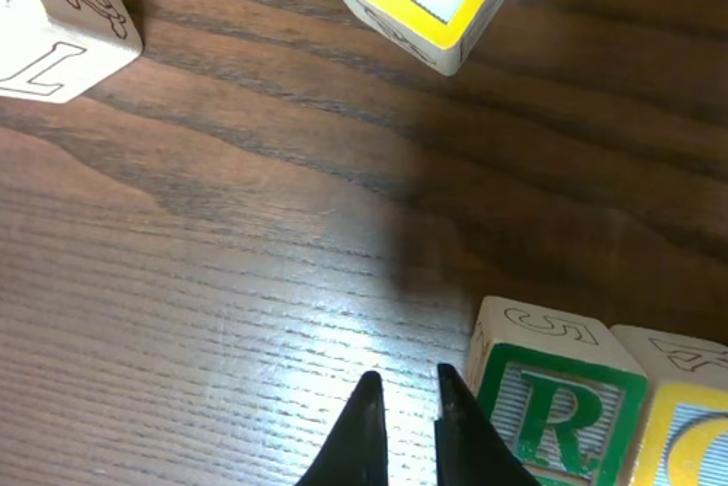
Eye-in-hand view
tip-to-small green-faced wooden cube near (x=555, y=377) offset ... right by 3.0 cm, then up by 1.1 cm, then back by 0.2 cm
